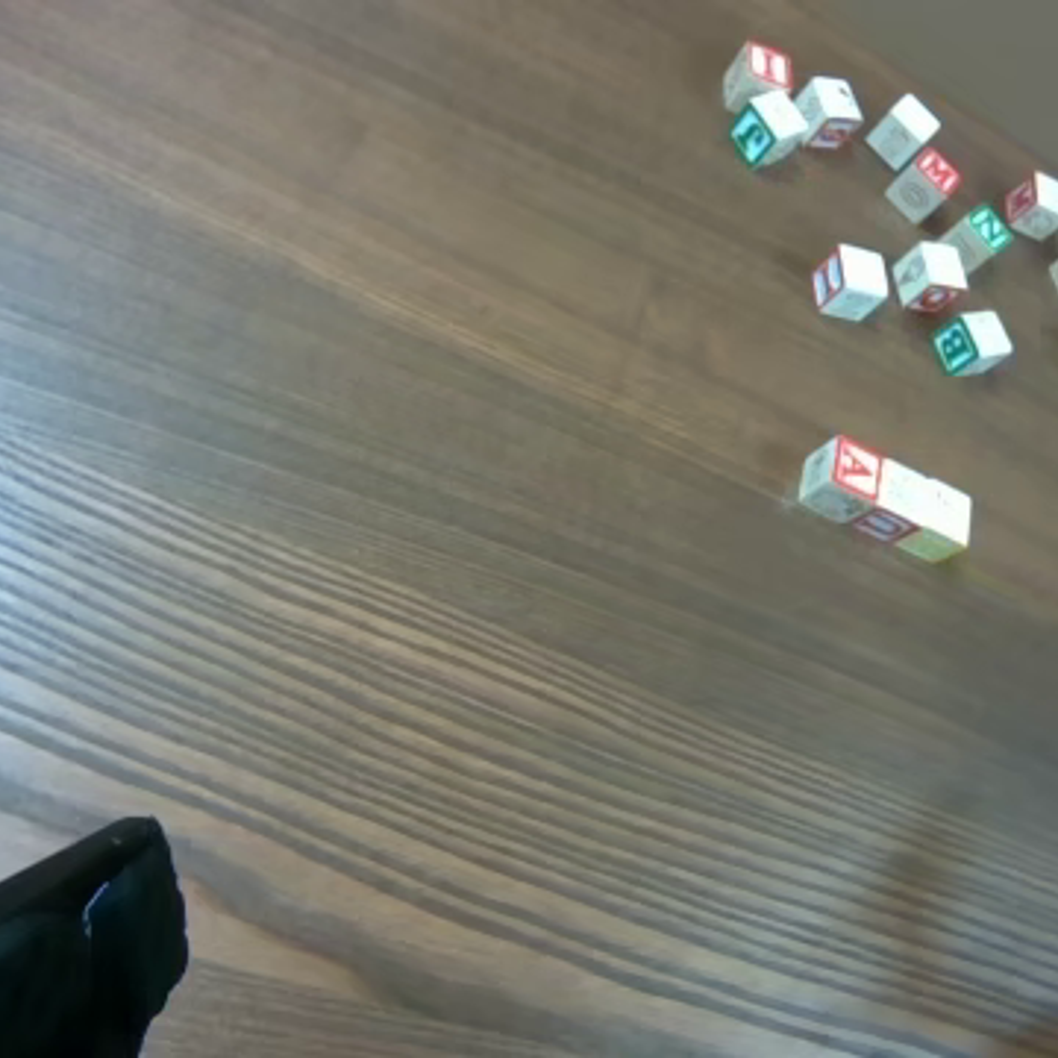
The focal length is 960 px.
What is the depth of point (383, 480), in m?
0.413
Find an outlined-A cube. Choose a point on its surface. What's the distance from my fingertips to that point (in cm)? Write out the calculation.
Where the fingertips would meet: at (632, 868), depth: about 9.5 cm
Outlined-A cube: at (827, 101), depth: about 59.0 cm
Forward = object depth - fingertip depth = 59.0 - 9.5 = 49.5 cm
Right of the fingertips: about 11.6 cm
Down from the fingertips: about -30.0 cm
Straight-line distance = sqrt(forward^2 + right^2 + down^2) = sqrt(49.5^2 + 11.6^2 + (-30.0)^2) = 59.0 cm
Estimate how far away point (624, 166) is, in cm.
53.7
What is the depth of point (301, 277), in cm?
43.0
